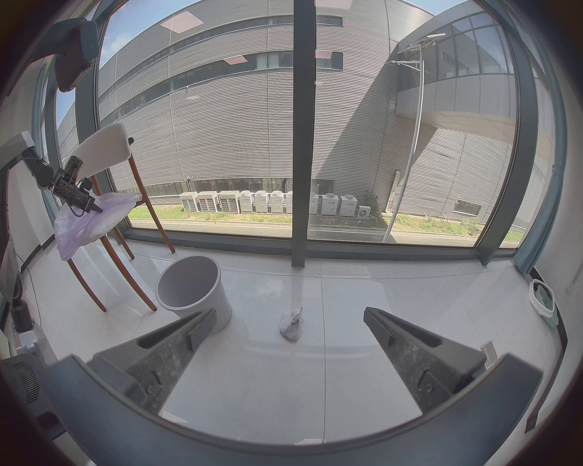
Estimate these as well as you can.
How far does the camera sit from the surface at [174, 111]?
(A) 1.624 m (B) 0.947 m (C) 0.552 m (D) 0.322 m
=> (C) 0.552 m
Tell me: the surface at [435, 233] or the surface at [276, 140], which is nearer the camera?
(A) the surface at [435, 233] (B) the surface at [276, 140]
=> (B) the surface at [276, 140]
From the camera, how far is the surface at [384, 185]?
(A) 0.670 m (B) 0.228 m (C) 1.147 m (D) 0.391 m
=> (A) 0.670 m
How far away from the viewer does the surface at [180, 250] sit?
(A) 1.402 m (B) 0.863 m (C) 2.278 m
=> (B) 0.863 m
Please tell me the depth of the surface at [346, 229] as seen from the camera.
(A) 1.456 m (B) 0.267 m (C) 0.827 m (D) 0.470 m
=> (C) 0.827 m
